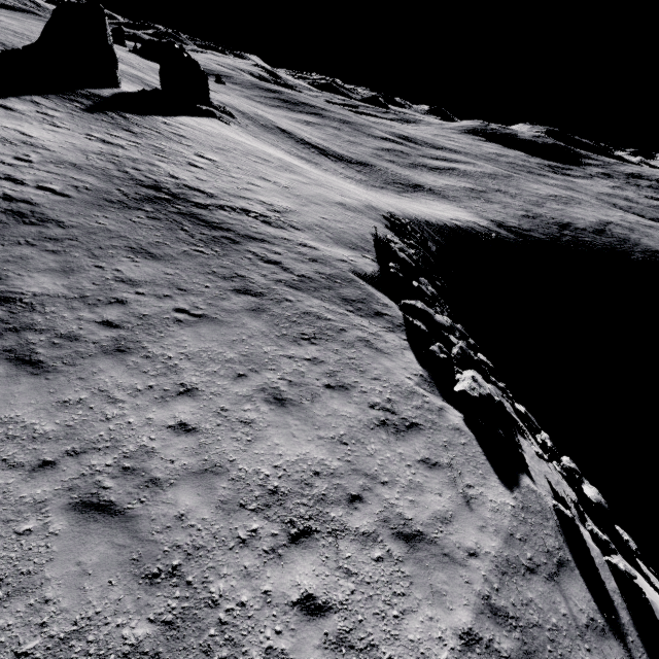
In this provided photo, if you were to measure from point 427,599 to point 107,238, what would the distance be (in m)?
14.4

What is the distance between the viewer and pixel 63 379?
24.2ft

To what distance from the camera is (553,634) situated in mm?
6047

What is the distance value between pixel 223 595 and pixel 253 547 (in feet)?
2.53

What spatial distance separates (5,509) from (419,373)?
33.0 feet

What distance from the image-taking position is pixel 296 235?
1741cm

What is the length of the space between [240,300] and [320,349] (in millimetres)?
3428

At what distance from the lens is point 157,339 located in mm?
9039

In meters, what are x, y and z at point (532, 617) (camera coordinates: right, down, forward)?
(3.78, 5.35, 6.13)

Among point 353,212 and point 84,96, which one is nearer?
point 353,212

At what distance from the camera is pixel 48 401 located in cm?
689

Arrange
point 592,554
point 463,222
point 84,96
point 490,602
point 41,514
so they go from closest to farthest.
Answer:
point 41,514, point 490,602, point 592,554, point 84,96, point 463,222

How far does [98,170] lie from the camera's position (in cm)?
1659

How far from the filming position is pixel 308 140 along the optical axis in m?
74.4

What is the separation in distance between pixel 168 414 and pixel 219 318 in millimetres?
3796

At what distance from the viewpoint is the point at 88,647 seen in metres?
4.37

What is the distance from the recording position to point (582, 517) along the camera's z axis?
973 centimetres

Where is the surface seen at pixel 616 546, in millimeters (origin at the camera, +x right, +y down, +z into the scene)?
(8771, 6630, 10078)

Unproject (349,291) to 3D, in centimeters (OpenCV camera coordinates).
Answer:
(86, -162, 1417)

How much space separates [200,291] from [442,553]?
992cm

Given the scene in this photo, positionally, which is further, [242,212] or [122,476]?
[242,212]

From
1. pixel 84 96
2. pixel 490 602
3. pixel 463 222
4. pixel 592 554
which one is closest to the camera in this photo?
pixel 490 602
